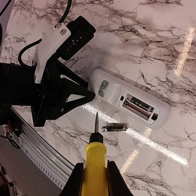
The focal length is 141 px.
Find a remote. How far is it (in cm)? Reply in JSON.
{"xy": [111, 92], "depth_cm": 21.5}
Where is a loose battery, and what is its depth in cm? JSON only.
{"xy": [114, 128], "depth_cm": 23.5}
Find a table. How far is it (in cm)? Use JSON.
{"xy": [193, 134], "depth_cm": 17.2}
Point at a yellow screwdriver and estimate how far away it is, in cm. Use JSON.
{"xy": [95, 157], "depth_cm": 9.9}
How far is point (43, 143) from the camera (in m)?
0.362
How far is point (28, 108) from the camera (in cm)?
38.1
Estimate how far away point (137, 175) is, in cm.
22.8
